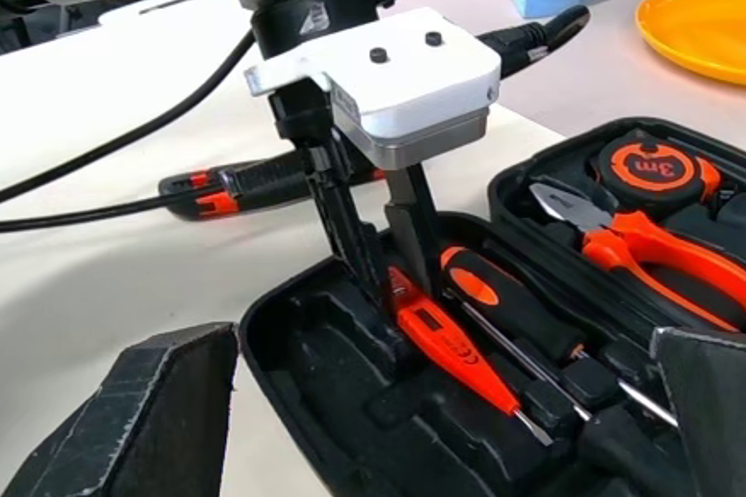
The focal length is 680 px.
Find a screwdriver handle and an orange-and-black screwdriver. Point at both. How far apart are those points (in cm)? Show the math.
Screwdriver handle: pixel (491, 290), depth ≈ 30.7 cm
Orange-and-black screwdriver: pixel (423, 320), depth ≈ 29.1 cm
Gap across the image ≈ 3.4 cm
Depth gap = 30.7 - 29.1 = 1.6 cm
Total distance = √(gap across the image² + depth gap²) = √(3.4² + 1.6²) = 3.8 cm
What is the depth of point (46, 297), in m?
0.36
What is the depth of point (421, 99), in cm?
19.0
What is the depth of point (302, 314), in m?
0.31
